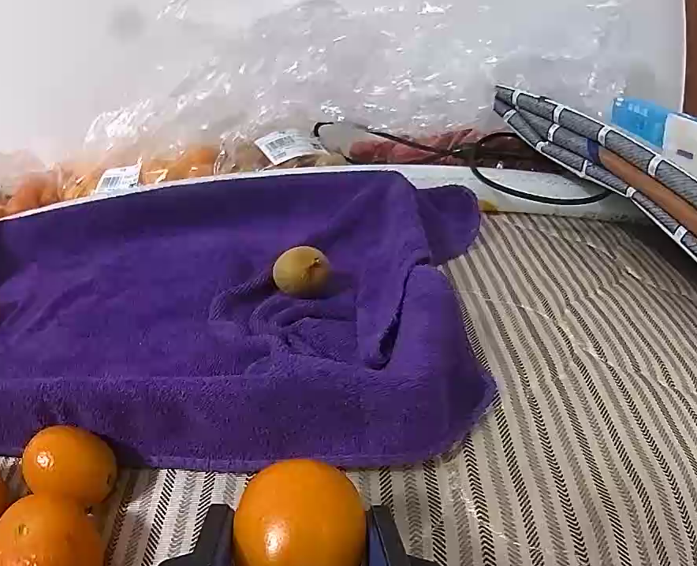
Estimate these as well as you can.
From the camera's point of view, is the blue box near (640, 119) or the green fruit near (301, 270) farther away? The blue box.
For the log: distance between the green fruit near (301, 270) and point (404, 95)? 244 millimetres.
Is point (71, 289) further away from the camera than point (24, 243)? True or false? False.
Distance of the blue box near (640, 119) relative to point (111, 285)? 437 millimetres.
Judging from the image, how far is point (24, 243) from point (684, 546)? 451 millimetres.
